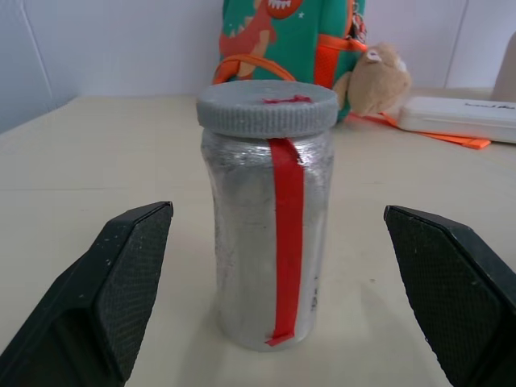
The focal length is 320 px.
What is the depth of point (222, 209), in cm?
11.0
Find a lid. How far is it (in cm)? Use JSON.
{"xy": [251, 109], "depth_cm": 9.0}
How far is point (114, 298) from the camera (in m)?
0.063
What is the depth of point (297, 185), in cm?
9.8
